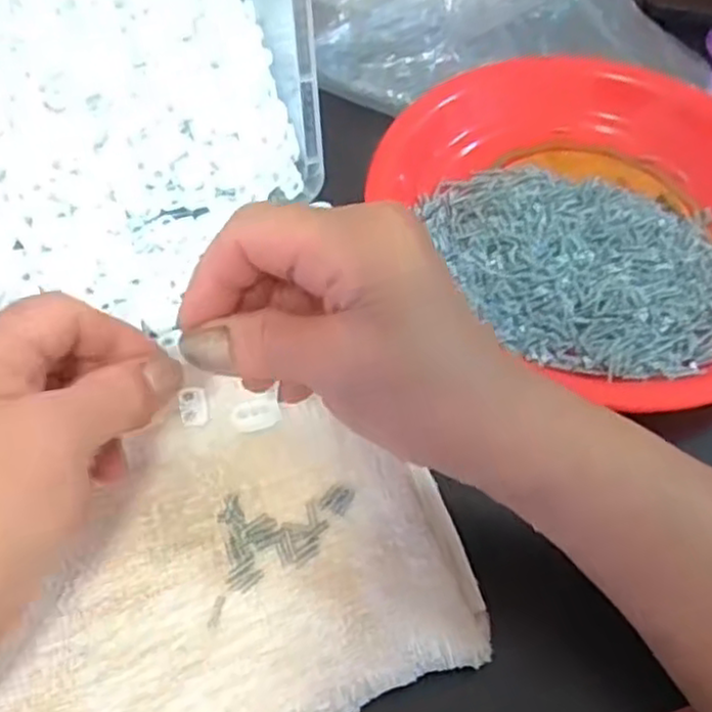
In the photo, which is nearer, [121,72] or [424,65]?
[121,72]

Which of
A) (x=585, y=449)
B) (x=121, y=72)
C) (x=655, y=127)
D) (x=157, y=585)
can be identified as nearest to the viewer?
(x=585, y=449)

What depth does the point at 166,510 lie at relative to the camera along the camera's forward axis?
0.303 meters

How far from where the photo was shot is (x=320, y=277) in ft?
0.751

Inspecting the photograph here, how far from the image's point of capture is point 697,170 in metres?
0.420

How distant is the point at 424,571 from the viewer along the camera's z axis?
286 mm

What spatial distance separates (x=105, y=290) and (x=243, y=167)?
9.6 centimetres

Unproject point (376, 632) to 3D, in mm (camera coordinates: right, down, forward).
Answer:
(8, 102, 272)

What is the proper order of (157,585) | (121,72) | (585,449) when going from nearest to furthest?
1. (585,449)
2. (157,585)
3. (121,72)

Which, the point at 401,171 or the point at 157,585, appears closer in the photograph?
the point at 157,585

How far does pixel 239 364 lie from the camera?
0.829ft

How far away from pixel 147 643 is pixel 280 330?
0.133 meters

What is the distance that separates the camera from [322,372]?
234 mm

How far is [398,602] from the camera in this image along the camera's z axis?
10.94 inches

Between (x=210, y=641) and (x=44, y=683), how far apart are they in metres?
0.059

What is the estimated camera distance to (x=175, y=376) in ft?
0.889

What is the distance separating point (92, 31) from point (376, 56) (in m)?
0.158

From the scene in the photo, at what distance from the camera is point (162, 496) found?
0.305 m

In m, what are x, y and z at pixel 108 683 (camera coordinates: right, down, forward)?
(-0.089, 0.118, 0.266)

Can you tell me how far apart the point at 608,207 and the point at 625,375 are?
0.103m

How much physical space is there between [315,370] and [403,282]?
0.042 m

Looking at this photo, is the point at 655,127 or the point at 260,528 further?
the point at 655,127

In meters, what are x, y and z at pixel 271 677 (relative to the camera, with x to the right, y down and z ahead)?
(-0.030, 0.115, 0.265)
